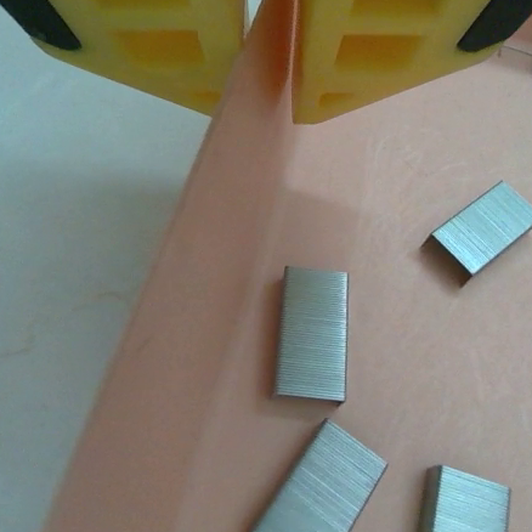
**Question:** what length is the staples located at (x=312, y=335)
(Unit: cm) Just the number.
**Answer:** 2.5

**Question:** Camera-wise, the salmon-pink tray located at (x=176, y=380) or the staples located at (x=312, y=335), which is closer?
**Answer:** salmon-pink tray

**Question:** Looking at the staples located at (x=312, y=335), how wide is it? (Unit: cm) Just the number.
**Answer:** 1.2

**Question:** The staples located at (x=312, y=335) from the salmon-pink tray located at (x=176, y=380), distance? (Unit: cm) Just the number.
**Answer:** 3.0

